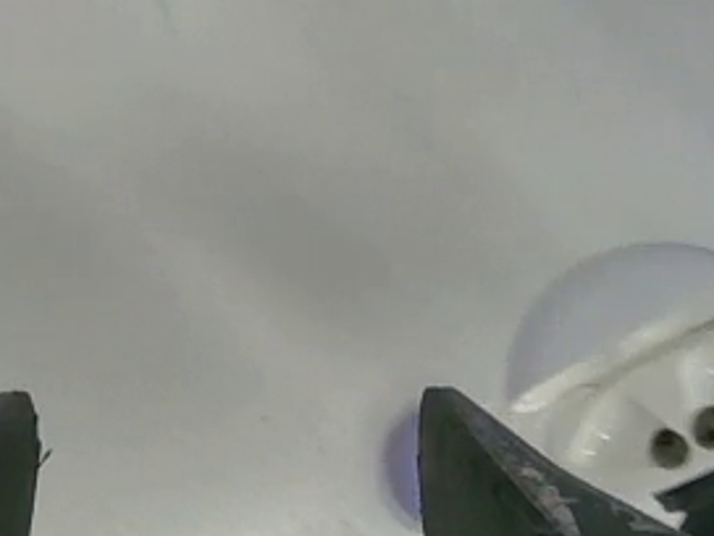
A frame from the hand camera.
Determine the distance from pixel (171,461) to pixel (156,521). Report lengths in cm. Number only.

2.3

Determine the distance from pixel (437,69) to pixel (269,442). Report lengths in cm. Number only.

18.8

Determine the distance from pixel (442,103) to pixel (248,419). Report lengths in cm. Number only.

17.1

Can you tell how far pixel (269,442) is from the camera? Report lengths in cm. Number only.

39.1

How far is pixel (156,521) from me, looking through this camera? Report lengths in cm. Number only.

36.6

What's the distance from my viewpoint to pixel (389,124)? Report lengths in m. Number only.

0.452

